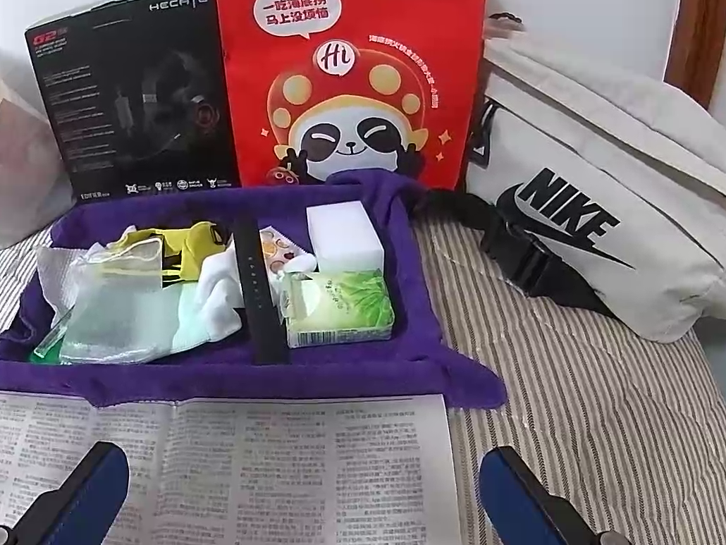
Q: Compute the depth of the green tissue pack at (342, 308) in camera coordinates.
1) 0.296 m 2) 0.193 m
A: 1
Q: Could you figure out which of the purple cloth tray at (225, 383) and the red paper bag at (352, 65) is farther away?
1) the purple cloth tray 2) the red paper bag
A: 2
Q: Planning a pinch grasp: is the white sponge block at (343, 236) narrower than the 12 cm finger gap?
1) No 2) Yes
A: 2
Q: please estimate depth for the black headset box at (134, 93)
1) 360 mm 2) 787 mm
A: 1
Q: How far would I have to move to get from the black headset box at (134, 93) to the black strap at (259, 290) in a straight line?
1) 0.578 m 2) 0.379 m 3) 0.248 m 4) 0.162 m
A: 3
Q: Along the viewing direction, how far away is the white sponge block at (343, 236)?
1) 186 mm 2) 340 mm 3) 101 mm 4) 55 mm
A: 2
